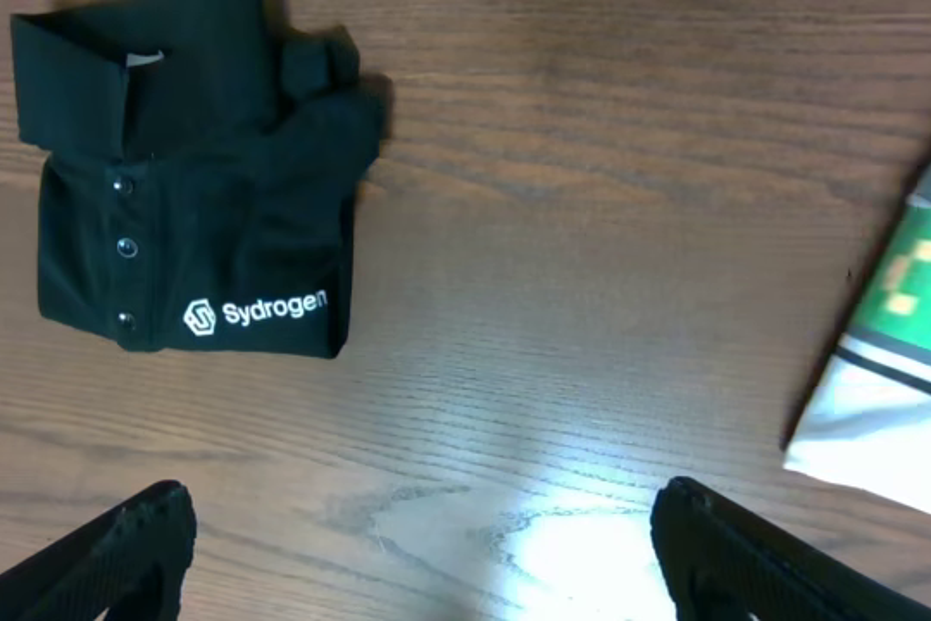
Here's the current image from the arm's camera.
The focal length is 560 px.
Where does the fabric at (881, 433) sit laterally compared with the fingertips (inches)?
Estimate: 9.2 in to the right.

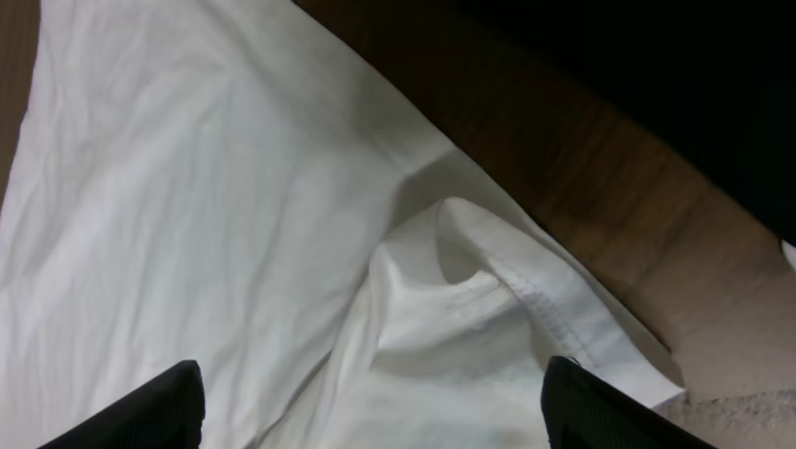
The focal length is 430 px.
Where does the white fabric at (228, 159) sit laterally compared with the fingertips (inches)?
Estimate: 2.7 in to the left.

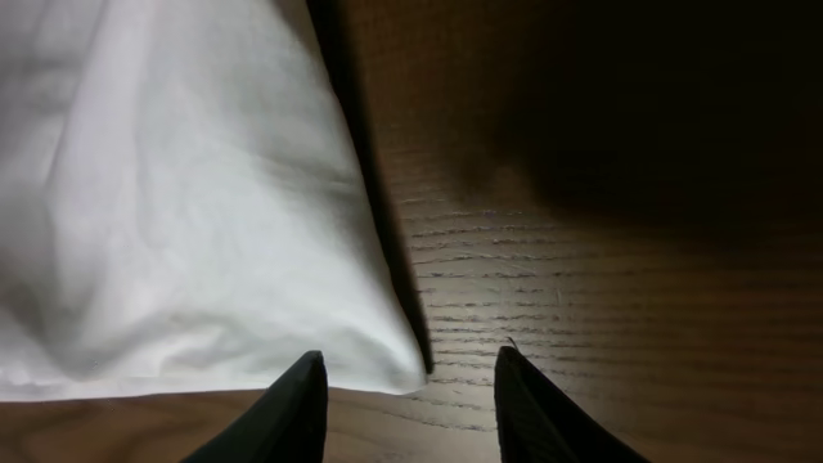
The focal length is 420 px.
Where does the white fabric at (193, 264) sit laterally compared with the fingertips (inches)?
Estimate: 3.7 in to the left.

